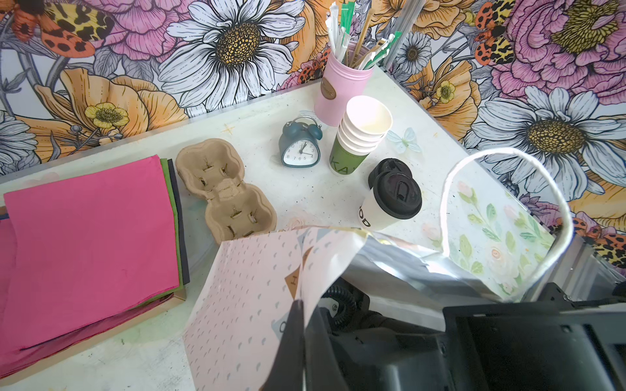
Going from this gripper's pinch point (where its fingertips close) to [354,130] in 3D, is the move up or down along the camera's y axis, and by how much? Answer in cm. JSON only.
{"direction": "up", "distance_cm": 14.6}

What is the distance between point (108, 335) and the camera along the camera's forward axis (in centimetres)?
29.5

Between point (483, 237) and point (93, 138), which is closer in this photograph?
point (93, 138)

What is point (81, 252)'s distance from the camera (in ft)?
1.00

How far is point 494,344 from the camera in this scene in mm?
121

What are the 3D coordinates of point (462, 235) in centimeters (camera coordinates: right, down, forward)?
(36.9, 10.3, 51.5)

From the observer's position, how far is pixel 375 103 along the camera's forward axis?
0.42 metres

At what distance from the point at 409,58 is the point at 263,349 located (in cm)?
90.9

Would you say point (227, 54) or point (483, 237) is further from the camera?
point (483, 237)

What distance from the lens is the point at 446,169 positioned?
605 millimetres

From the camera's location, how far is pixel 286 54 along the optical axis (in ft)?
1.84

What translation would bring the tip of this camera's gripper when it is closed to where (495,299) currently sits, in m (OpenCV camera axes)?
(0.122, 0.016, 0.046)

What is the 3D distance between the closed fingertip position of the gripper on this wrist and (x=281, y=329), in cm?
1.6

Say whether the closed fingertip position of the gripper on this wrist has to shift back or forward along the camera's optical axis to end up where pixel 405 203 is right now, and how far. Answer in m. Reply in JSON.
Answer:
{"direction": "forward", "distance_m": 0.271}

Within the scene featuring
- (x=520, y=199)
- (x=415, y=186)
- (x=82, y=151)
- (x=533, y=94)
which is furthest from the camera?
(x=520, y=199)

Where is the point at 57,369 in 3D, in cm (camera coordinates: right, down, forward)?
(-32.1, 22.1, 28.5)

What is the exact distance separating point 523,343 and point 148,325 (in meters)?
0.42

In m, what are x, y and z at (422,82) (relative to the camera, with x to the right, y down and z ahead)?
(0.406, -0.343, 0.762)

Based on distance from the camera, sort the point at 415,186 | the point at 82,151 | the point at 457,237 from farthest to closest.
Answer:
the point at 457,237, the point at 82,151, the point at 415,186

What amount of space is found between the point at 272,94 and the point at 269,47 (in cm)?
12.5

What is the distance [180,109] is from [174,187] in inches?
9.16

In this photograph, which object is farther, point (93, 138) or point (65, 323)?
point (93, 138)

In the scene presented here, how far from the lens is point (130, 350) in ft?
1.01

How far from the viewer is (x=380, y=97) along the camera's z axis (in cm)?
69.5

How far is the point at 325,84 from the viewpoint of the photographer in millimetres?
521

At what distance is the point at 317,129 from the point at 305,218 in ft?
0.56

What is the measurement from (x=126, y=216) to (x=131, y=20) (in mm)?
286
